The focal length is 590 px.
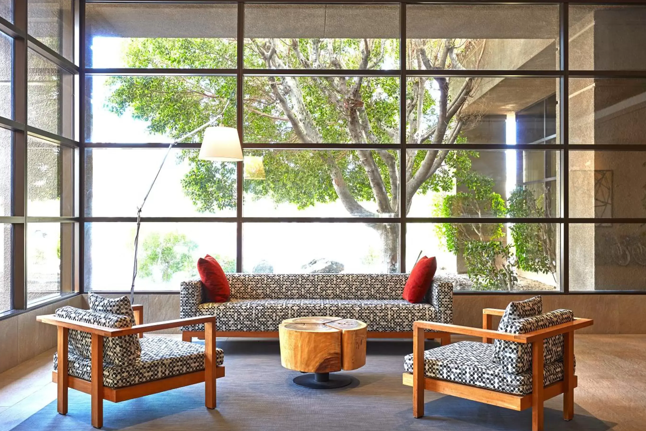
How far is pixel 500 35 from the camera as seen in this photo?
22.3ft

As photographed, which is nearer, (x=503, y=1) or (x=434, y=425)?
(x=434, y=425)

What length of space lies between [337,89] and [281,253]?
196 cm

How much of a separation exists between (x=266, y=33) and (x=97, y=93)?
6.65ft

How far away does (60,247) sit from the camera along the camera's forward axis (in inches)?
244

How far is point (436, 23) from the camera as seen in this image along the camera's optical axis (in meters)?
6.78

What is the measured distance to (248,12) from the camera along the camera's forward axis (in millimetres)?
6730

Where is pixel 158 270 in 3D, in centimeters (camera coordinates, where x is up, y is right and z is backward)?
(-62, -185, -662)

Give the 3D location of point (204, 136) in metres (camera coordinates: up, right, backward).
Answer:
(0.68, -1.02, -5.10)

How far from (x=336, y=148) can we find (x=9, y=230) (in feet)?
11.2

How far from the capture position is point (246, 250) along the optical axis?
671 cm

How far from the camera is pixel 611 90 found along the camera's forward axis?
22.2 feet

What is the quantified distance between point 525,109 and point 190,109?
381 centimetres

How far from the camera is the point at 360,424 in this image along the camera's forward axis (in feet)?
11.8

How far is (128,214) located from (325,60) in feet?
9.27

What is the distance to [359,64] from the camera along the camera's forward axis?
6742 millimetres

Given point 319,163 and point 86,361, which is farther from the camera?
point 319,163

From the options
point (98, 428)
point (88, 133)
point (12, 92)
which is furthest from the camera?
point (88, 133)

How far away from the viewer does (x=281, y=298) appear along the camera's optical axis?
6.11m

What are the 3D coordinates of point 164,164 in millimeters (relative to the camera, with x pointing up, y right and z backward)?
(569, -1786, -6648)

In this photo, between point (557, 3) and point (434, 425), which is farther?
point (557, 3)

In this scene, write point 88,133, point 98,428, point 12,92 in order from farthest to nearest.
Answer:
point 88,133
point 12,92
point 98,428

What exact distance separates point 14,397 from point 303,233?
343 centimetres
